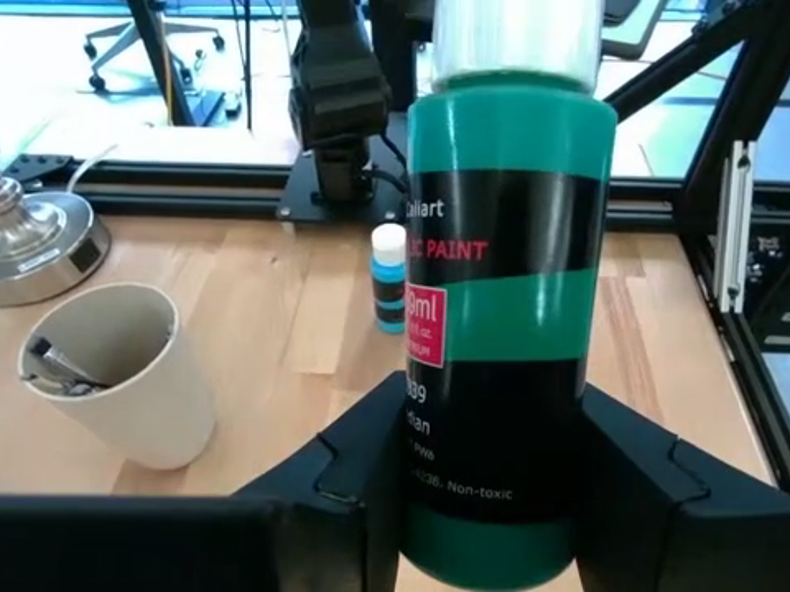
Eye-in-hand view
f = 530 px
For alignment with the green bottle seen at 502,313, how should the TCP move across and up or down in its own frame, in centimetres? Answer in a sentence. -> Centering the claw on the green bottle seen at 502,313 means moving it 0.1 centimetres right and 2.8 centimetres up.
